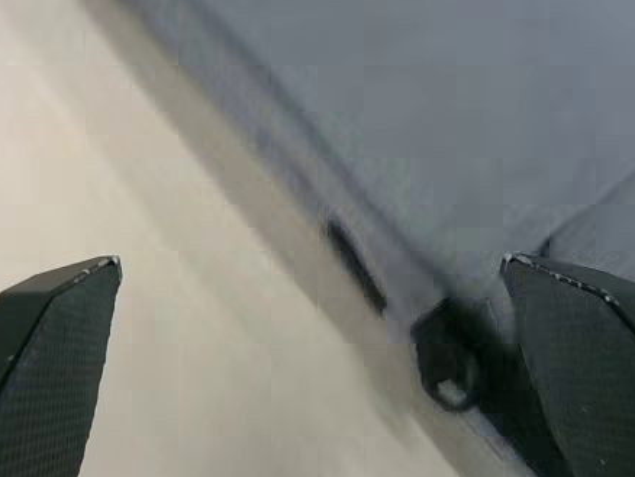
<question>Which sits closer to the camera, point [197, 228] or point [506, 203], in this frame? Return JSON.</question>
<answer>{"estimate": "point [506, 203]"}</answer>
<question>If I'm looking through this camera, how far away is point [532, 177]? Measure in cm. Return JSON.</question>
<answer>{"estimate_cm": 15}</answer>
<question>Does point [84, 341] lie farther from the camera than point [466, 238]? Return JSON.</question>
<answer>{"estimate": false}</answer>
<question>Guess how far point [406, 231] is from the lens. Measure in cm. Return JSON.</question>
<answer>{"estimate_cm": 14}</answer>
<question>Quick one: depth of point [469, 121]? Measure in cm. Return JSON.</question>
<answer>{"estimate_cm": 16}</answer>
